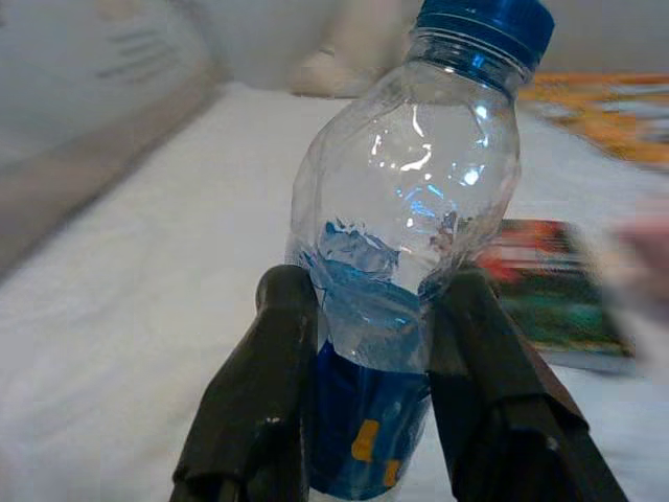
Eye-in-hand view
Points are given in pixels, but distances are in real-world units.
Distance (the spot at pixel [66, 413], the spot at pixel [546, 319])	35.0 centimetres
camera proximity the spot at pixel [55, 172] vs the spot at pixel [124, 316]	the spot at pixel [124, 316]
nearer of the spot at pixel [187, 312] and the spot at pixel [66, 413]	the spot at pixel [66, 413]
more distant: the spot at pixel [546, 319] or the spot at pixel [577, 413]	the spot at pixel [546, 319]
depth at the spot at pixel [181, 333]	33.6 centimetres
